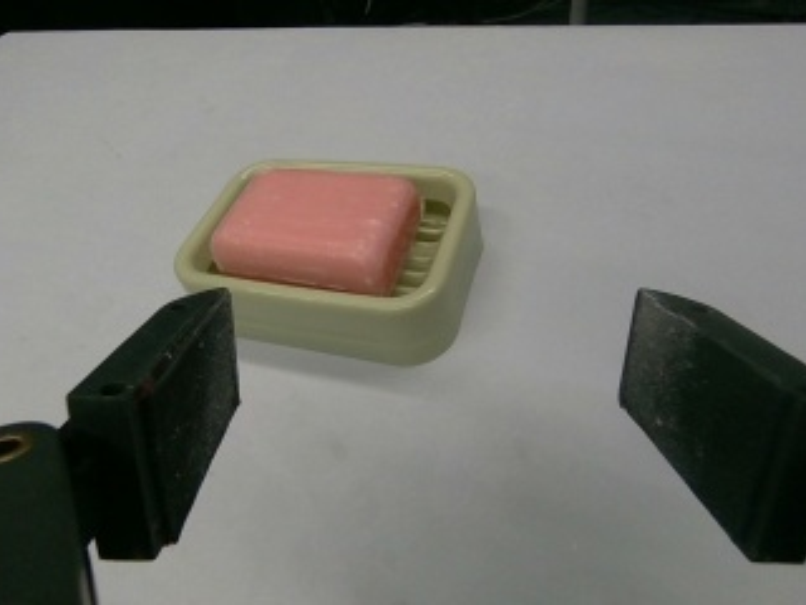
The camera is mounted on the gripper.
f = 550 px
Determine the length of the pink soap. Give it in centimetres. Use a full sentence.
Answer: At full length, the pink soap measures close to 7.8cm.
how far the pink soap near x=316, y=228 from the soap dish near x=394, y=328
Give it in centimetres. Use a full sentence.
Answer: The estimated distance from the soap dish near x=394, y=328 to the pink soap near x=316, y=228 is 5.1cm.
